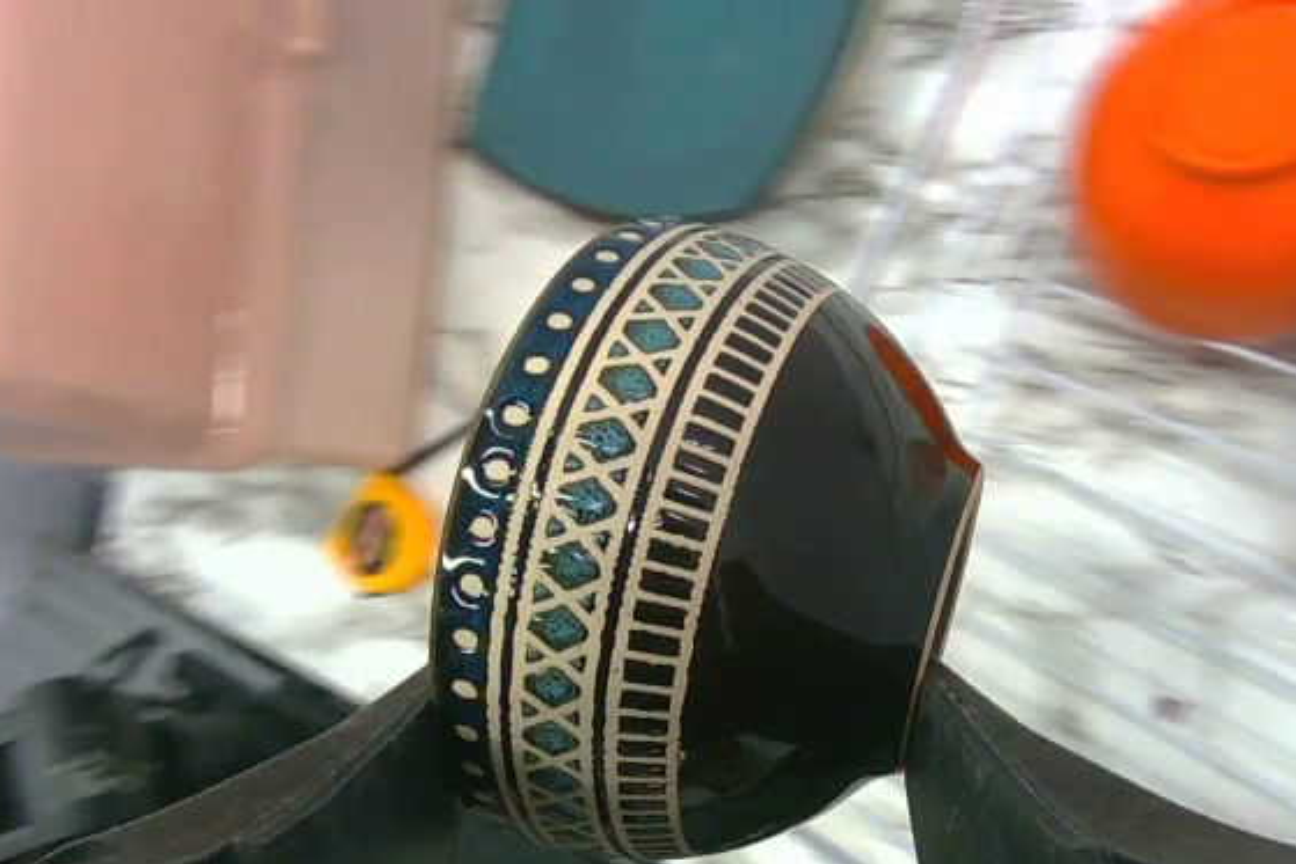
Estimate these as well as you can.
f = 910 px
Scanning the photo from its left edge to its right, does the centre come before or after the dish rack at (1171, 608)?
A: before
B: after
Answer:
A
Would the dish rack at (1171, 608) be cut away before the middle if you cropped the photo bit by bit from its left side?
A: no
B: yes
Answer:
A
